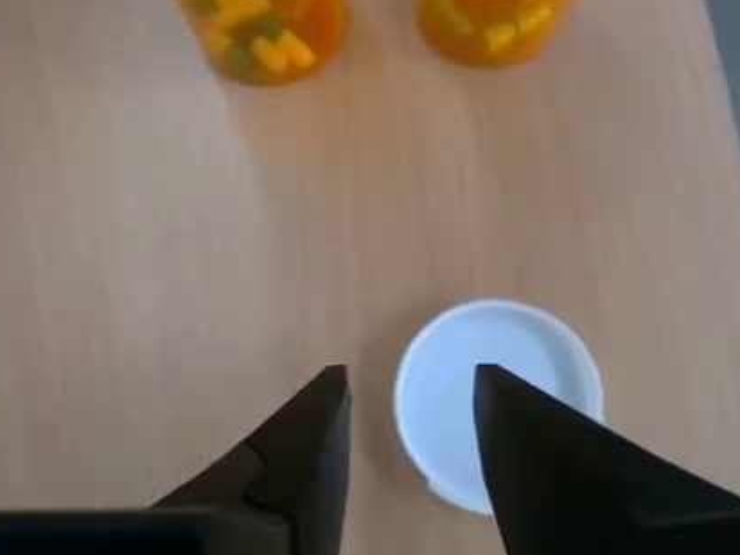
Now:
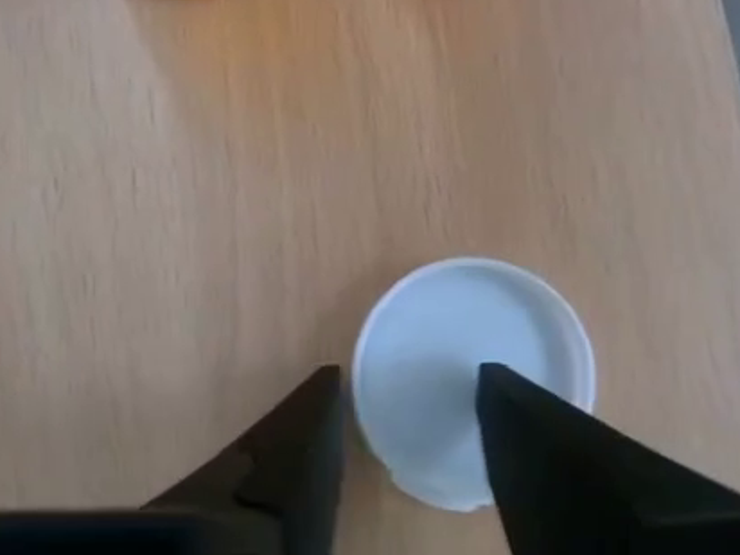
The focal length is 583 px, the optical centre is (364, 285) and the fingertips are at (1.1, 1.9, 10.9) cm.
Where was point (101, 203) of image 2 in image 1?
[199, 257]
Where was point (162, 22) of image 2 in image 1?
[250, 107]
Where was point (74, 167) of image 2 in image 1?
[177, 228]
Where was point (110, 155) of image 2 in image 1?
[207, 218]
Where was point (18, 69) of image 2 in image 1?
[135, 147]
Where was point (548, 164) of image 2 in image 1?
[569, 222]
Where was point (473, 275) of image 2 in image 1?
[501, 315]
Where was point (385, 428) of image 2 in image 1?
[423, 442]
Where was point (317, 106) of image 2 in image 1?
[376, 176]
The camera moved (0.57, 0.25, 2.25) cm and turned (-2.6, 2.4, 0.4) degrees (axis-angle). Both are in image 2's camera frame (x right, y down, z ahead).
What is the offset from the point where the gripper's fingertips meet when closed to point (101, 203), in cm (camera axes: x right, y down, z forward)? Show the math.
Match in image 1: (199, 257)
Lens distortion: small
With the camera's turn undone = (199, 257) rotated by (2.6, -2.4, -0.4) degrees = (171, 231)
Disparity in x = 171 - 101 = 70 px
Pixels from centre = 171 - 364 = -193 px
Depth = (focal length · move right - pixels from centre · move ahead) / disparity = (583 · 0.57 - (-193) · 2.25) / 70 = (332.31 - (-434.25)) / 70 = 766.56 / 70 = 11.0 cm
Right of the camera = (x - centre x) · depth / focal length = (101 - 364) · 11.0 / 583 = -5.0 cm
Down from the camera = (y - centre y) · depth / focal length = (203 - 285) · 11.0 / 583 = -1.5 cm
Offset = (right, down, depth) - fingertips = (-5.0, -1.5, 11.0) - (1.1, 1.9, 10.9) = (-6.1, -3.4, 0.1) cm
Between the fingers? no
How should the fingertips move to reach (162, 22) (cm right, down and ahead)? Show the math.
Match in image 1: (250, 107)
Lens distortion: small
With the camera's turn undone = (250, 107) rotated by (2.6, -2.4, -0.4) degrees = (221, 77)
Disparity in x = 221 - 162 = 59 px
Pixels from centre = 221 - 364 = -143 px
Depth = (focal length · move right - pixels from centre · move ahead) / disparity = (583 · 0.57 - (-143) · 2.25) / 59 = (332.31 - (-321.75)) / 59 = 654.06 / 59 = 11.1 cm
Right of the camera = (x - centre x) · depth / focal length = (162 - 364) · 11.1 / 583 = -3.8 cm
Down from the camera = (y - centre y) · depth / focal length = (22 - 285) · 11.1 / 583 = -5.0 cm
Offset = (right, down, depth) - fingertips = (-3.8, -5.0, 11.1) - (1.1, 1.9, 10.9) = (-4.9, -6.9, 0.2) cm
Between the fingers? no
